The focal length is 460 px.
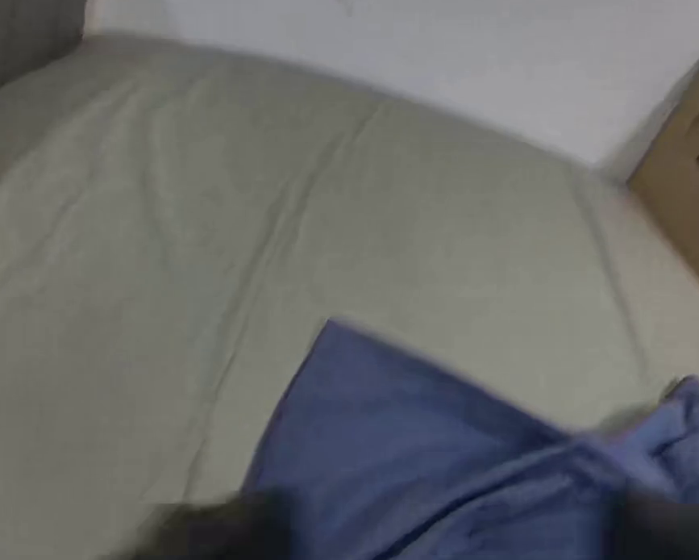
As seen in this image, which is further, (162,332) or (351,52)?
(351,52)

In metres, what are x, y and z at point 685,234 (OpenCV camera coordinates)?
(0.816, -0.123, 0.913)

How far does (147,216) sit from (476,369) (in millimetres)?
381

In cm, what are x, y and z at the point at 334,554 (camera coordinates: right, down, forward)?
(-1.7, 17.7, 26.4)

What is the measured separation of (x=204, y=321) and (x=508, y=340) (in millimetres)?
314

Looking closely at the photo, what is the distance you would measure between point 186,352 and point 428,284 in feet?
0.90

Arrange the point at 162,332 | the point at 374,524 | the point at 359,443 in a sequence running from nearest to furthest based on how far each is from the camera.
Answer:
the point at 374,524 < the point at 359,443 < the point at 162,332

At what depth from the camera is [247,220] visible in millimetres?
512

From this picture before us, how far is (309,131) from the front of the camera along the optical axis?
0.73 metres

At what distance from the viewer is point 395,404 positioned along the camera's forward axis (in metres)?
0.36

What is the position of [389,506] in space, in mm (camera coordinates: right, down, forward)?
(22, 156, 292)

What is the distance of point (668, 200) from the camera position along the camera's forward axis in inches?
39.03

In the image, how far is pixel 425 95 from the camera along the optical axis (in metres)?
1.04

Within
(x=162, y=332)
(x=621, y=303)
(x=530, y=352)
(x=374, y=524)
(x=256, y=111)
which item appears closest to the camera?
(x=374, y=524)

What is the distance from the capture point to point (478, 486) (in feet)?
1.02

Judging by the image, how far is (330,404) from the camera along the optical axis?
35.2 centimetres

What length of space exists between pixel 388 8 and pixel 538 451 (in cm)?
94.9

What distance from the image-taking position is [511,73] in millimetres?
998

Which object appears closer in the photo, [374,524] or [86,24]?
[374,524]

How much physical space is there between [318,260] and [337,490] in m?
0.26

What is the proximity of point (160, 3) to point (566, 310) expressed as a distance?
1.05 metres

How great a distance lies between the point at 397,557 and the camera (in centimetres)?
26.4

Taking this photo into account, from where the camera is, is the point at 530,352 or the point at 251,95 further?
the point at 251,95
